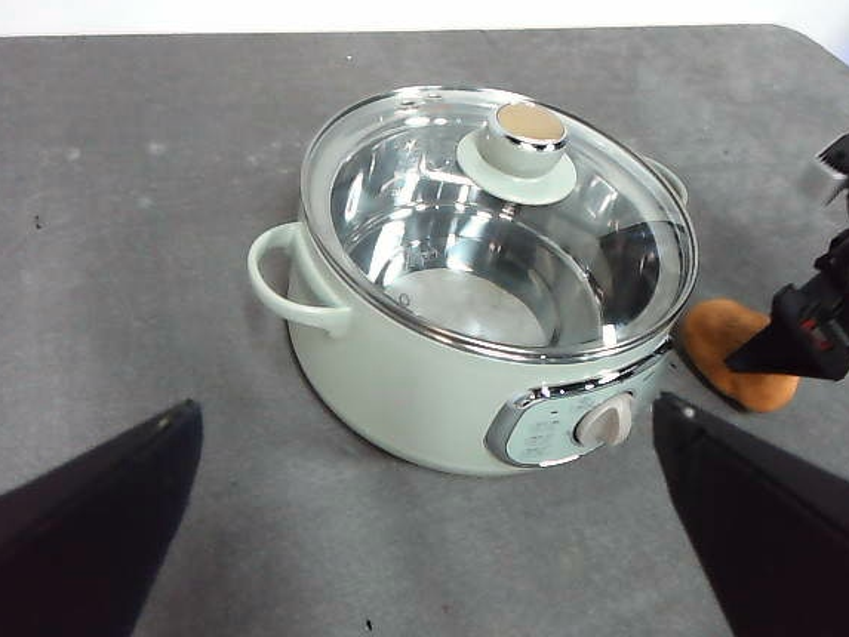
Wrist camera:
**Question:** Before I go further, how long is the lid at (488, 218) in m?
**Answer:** Around 0.233 meters, longest side.

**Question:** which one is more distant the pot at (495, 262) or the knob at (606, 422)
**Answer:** The pot, by depth.

